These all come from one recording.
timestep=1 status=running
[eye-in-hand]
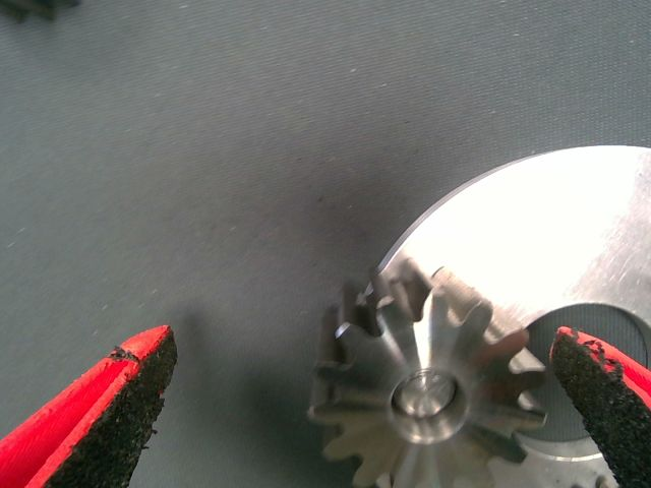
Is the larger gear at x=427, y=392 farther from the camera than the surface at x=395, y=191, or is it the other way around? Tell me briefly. The surface at x=395, y=191 is further away.
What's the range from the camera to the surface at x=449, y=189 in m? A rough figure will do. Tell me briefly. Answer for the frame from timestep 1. 0.11 meters from the camera.
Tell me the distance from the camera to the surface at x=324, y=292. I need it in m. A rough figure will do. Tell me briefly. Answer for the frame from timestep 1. The camera is 0.12 meters from the surface at x=324, y=292.
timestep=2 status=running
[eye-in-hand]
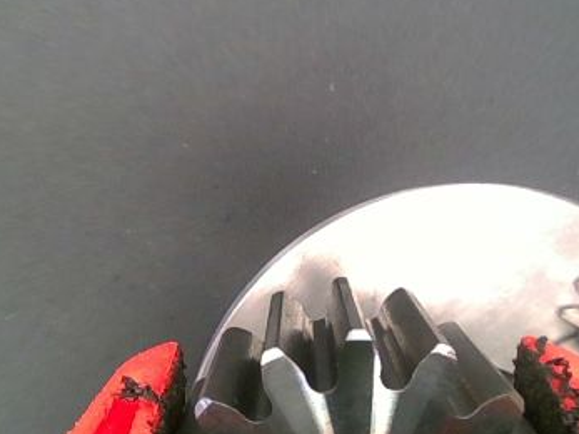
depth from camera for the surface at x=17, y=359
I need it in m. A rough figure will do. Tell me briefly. That's 0.15 meters.
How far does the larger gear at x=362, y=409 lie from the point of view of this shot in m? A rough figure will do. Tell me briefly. It's roughly 0.08 meters from the lens.
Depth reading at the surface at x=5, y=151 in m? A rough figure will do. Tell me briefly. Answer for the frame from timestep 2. 0.14 meters or so.
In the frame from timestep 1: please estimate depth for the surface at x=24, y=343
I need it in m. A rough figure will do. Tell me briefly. Maybe 0.12 meters.
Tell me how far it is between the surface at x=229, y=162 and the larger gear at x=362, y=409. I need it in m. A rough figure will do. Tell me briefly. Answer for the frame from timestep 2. It comes to 0.08 meters.
